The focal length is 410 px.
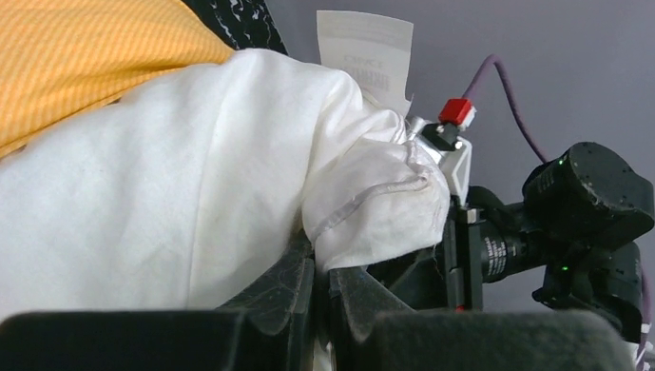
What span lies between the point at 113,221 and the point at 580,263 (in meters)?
0.322

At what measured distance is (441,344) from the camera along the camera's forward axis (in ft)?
0.105

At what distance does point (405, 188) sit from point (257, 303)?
0.058m

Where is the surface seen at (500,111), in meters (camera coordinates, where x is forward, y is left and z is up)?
(0.646, -0.273, 0.116)

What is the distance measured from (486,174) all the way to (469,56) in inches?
8.02

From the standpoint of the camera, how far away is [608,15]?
0.515 meters

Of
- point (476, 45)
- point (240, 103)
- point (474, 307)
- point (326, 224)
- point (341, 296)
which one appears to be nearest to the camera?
point (341, 296)

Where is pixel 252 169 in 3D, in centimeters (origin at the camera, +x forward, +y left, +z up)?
(13.7, 2.5, 0.5)

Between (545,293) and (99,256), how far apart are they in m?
0.334

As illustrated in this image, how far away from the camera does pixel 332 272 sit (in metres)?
0.103

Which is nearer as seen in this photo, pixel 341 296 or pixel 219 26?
pixel 341 296

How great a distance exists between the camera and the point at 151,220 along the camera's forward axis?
0.128 meters

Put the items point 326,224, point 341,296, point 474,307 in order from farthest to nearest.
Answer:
point 474,307 > point 326,224 > point 341,296

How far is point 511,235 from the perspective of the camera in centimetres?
31.4

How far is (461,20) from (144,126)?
59.3 centimetres

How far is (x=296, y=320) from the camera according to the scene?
0.071 meters

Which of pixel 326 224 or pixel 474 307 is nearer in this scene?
pixel 326 224

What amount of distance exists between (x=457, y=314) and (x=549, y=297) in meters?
0.352

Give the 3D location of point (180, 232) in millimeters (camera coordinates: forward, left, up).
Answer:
(129, 46, -15)

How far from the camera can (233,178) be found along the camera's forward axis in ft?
0.451

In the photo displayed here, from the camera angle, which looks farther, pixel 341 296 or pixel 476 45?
pixel 476 45

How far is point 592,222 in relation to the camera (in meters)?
0.275

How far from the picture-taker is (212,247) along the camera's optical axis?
13.3 centimetres
